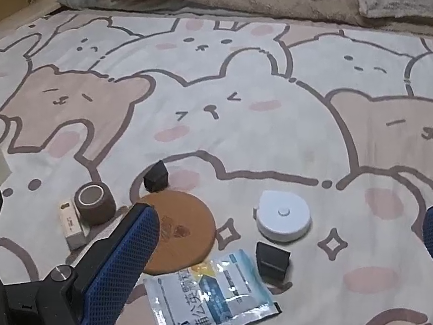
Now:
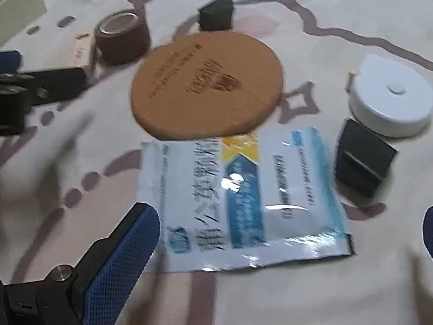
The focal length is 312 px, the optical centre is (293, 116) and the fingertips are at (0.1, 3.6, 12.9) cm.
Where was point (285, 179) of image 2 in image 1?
[232, 282]
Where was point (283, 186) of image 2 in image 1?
[232, 286]
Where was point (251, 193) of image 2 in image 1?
[217, 294]
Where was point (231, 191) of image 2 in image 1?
[206, 296]
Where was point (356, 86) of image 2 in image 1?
[258, 216]
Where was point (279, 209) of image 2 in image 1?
[234, 299]
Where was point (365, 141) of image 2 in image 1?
[270, 252]
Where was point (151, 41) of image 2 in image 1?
[116, 204]
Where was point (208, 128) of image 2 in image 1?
[180, 263]
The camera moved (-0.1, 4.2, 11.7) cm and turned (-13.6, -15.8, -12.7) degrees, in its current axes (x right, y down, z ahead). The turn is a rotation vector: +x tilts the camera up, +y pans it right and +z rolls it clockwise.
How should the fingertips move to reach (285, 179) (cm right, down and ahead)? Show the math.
Same point in image 1: (232, 282)
Lens distortion: too large to triangulate
Depth by eye ≈ 14.0 cm
Right of the camera = (x − centre x) × depth / focal length = (285 − 293) × 14.0 / 312 = -0.4 cm
Down from the camera = (y − centre y) × depth / focal length = (179 − 116) × 14.0 / 312 = 2.8 cm
Offset = (right, down, depth) − fingertips = (-0.4, 2.8, 14.0) − (0.1, 3.6, 12.9) = (-0.5, -0.8, 1.1) cm
Would the fingertips close on that exact spot? maybe
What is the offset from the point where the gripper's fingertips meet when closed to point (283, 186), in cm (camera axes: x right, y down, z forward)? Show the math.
Same point in image 1: (232, 286)
Lens distortion: too large to triangulate
Depth by eye ≈ 13.7 cm
Right of the camera = (x − centre x) × depth / focal length = (283 − 293) × 13.7 / 312 = -0.4 cm
Down from the camera = (y − centre y) × depth / focal length = (186 − 116) × 13.7 / 312 = 3.1 cm
Offset = (right, down, depth) − fingertips = (-0.4, 3.1, 13.7) − (0.1, 3.6, 12.9) = (-0.5, -0.5, 0.8) cm
Would the fingertips close on that exact spot? maybe
